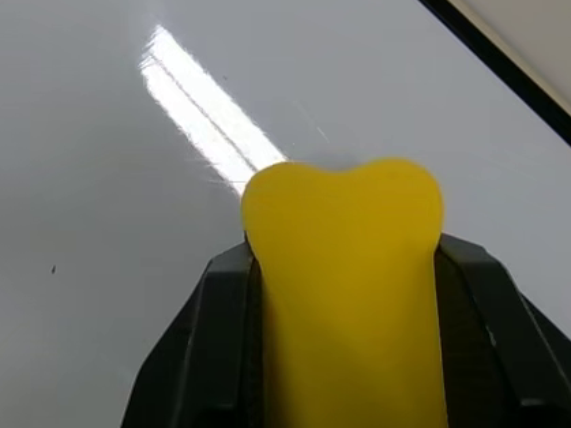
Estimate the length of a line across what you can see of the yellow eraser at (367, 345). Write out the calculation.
Real span ≈ 2.6 cm
Edge pixels: (270, 355), (439, 339)
Span in pixels = √((439 − 270)² + (355 − 339)²) = 170 px
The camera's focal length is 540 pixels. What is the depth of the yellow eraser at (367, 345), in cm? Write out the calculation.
Depth = focal length × real span ÷ span in pixels = 540 × 2.6 ÷ 170 = 8.3 cm
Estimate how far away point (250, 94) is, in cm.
12.9
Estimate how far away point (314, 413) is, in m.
0.079
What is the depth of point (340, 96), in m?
0.128
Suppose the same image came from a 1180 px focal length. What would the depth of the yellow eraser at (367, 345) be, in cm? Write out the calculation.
Depth = focal length × real span ÷ span in pixels = 1180 × 2.6 ÷ 170 = 18.0 cm
